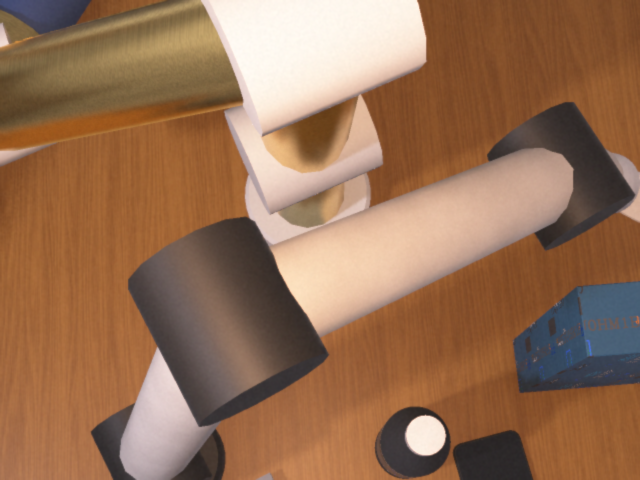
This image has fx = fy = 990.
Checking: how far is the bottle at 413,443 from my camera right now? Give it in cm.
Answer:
76
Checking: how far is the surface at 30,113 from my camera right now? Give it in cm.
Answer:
68
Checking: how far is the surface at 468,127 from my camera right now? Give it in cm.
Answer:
107
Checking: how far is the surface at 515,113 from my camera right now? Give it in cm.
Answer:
107
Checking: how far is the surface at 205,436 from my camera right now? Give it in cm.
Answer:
67
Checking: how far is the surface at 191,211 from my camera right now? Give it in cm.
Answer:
105
